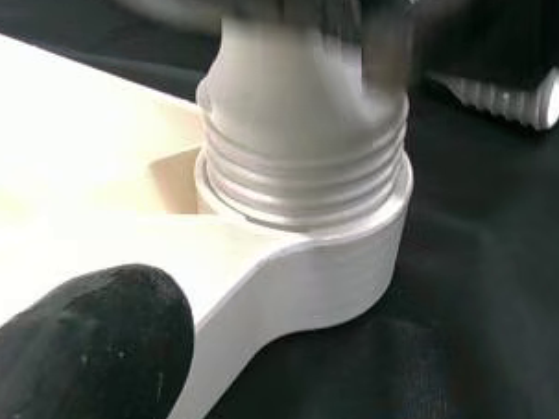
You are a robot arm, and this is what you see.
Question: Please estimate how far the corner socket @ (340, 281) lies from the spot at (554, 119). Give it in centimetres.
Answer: 11.4 centimetres.

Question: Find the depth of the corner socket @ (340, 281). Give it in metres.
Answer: 0.178 metres.

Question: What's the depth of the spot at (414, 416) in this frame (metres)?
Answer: 0.162 metres.

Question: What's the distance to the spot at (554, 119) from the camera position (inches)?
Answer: 9.7 inches.

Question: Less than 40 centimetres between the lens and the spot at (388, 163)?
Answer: Yes.

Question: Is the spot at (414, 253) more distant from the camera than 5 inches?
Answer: Yes.

